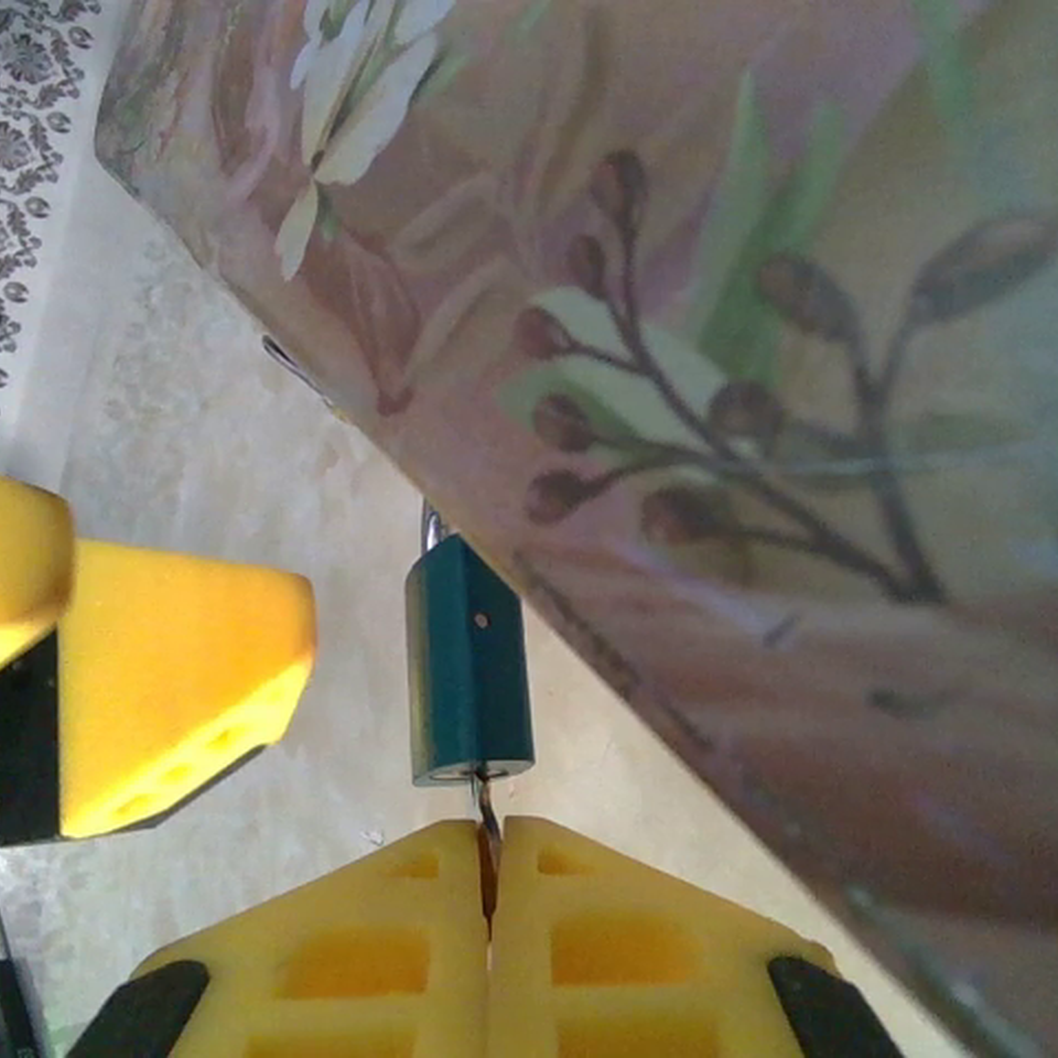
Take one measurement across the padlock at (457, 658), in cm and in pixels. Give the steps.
True span ≈ 1.2 cm
Endpoints: (409, 663), (526, 653)
Apparent span = √((526 - 409)² + (663 - 653)²) = 117 px
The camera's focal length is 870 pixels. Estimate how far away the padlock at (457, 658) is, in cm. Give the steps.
Depth = focal length · true span / apparent span = 870 · 1.2 / 117 = 8.9 cm
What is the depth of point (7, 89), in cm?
56.6
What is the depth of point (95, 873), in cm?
34.9
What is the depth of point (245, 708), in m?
0.147
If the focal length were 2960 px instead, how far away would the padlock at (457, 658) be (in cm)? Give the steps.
Depth = focal length · true span / apparent span = 2960 · 1.2 / 117 = 30.4 cm
